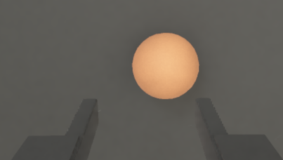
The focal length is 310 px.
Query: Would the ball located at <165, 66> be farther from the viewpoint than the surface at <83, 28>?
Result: No
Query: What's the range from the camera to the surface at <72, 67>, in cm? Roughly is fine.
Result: 23 cm
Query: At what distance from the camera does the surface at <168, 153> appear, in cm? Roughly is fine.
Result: 24 cm
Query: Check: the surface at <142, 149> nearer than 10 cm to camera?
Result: No
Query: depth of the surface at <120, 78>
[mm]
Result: 224 mm
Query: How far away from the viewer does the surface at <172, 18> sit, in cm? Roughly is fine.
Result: 19 cm
